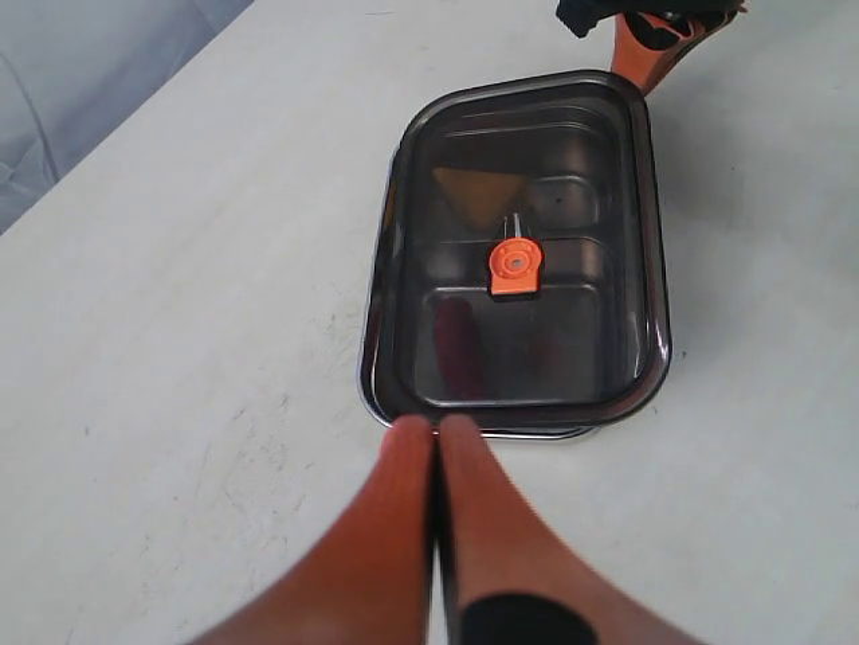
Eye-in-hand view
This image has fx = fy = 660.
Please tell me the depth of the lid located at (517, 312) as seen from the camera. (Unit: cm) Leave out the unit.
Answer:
43.3
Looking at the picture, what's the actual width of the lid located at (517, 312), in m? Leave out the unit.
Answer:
0.168
